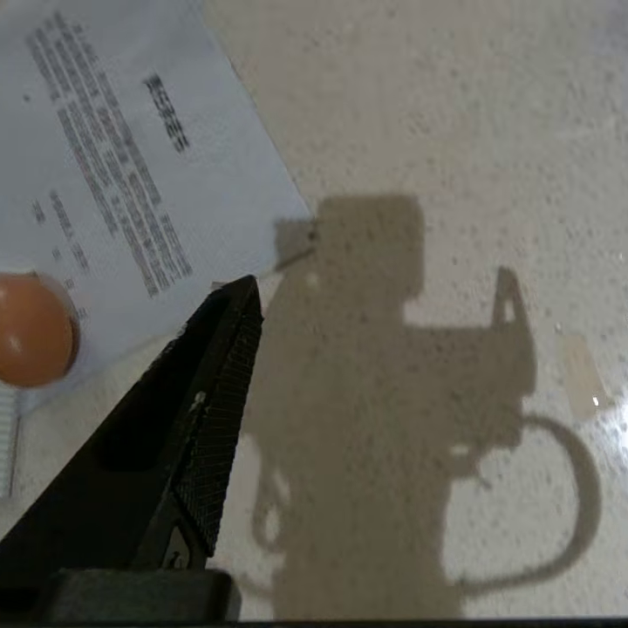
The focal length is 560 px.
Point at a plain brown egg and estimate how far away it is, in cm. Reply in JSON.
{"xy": [21, 329], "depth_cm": 27.1}
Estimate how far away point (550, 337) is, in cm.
25.6
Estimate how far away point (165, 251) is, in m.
0.292
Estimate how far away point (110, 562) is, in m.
0.062
